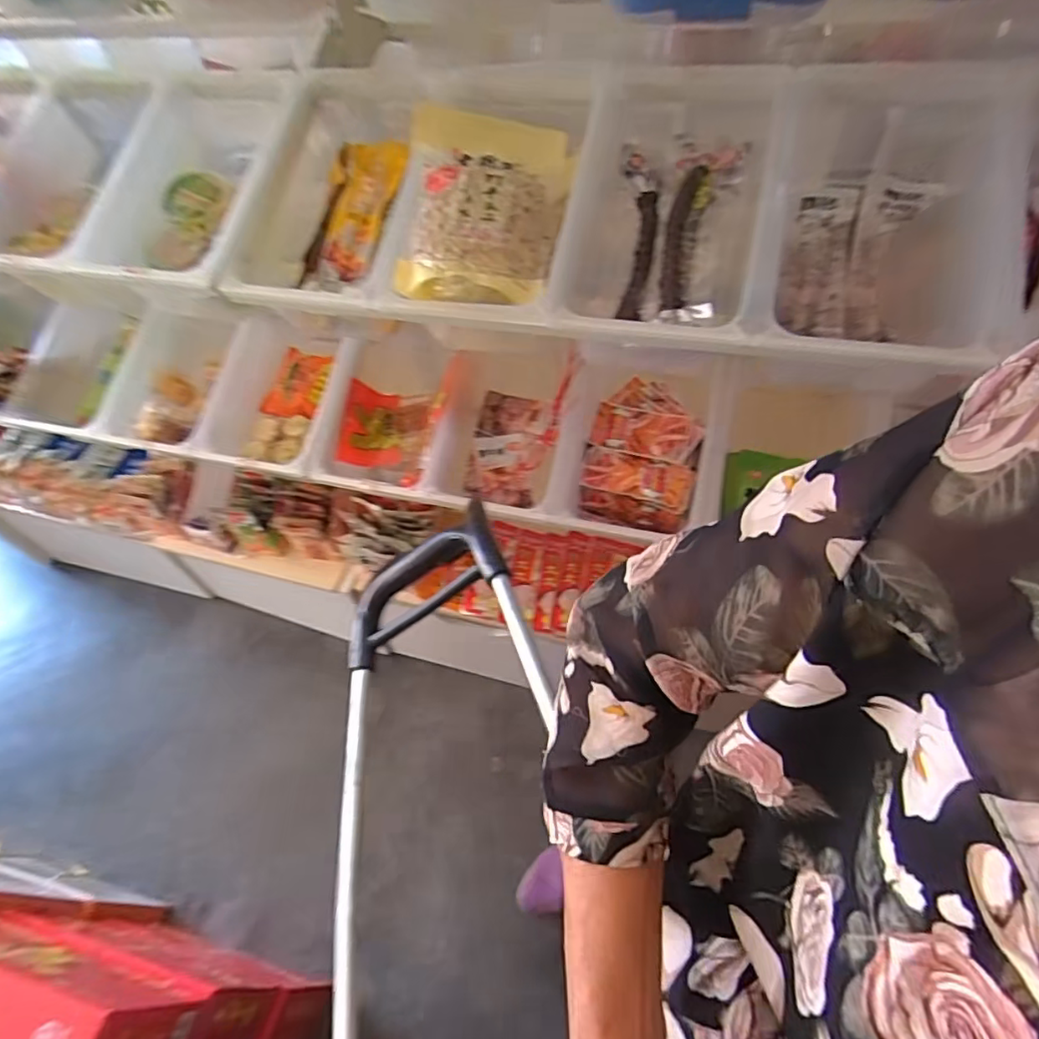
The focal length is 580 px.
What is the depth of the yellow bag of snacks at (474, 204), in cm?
63.1
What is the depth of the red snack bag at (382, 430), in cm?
100.4
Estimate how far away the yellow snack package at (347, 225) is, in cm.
72.9
